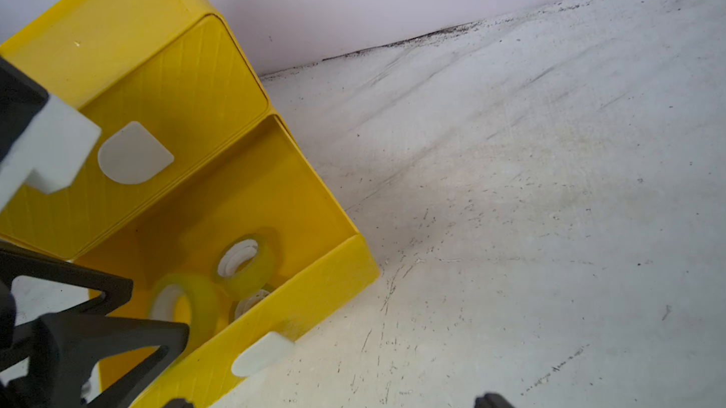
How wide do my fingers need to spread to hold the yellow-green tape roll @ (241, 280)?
About 1.7 in across.

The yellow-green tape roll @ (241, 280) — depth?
Depth: 9.6 in.

